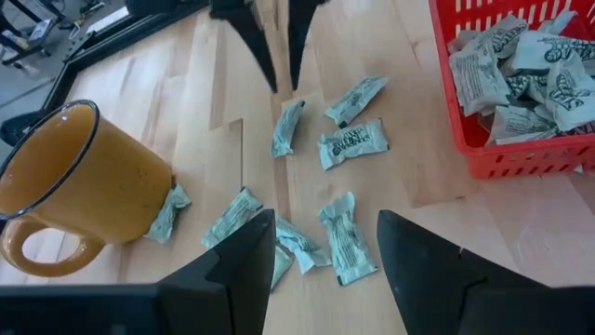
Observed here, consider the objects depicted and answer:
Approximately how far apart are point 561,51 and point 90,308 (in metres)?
0.25

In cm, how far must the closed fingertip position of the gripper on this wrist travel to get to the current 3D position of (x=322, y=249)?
10.6

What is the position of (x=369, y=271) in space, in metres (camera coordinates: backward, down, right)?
(-0.190, 0.064, 0.044)

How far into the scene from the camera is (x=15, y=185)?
25.2 centimetres

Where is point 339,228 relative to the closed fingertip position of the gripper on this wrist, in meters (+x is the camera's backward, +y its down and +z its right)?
(-0.099, 0.021, 0.017)

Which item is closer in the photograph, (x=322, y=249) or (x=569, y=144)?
(x=569, y=144)

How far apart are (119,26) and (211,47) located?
270 millimetres

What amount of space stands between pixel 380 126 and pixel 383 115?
1.2 centimetres

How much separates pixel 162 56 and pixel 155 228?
301 millimetres

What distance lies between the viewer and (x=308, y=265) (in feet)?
0.66

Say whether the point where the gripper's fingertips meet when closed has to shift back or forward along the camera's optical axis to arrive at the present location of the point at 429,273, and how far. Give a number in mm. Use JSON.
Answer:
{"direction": "back", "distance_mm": 39}

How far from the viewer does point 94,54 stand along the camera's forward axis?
53.7 centimetres

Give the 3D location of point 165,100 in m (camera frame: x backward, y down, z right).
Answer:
(-0.390, -0.090, -0.175)

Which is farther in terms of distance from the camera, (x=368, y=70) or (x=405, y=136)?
(x=368, y=70)

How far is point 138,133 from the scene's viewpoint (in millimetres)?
376

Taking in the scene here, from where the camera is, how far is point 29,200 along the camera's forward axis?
0.25m

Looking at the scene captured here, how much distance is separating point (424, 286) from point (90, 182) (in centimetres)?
24.6

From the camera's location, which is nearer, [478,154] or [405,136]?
[478,154]

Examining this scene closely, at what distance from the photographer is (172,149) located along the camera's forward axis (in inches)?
13.19

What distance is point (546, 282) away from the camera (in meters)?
0.16

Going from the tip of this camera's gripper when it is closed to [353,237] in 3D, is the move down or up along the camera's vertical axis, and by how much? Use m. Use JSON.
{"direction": "down", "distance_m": 0.026}

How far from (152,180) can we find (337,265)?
187 millimetres

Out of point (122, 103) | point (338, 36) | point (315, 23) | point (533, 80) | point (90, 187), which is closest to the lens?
point (533, 80)

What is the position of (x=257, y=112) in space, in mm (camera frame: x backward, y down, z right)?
(-311, -60, -44)

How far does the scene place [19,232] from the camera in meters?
0.23

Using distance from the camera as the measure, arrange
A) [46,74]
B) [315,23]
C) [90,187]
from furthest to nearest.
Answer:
[46,74] > [315,23] > [90,187]

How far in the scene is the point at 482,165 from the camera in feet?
0.56
